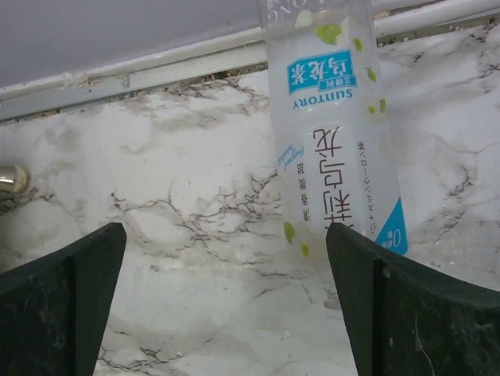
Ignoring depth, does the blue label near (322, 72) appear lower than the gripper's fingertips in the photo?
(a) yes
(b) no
b
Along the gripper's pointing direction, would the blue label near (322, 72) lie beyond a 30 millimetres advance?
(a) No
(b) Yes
b
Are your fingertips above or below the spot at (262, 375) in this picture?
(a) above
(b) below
a
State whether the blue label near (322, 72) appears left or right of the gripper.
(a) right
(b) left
a
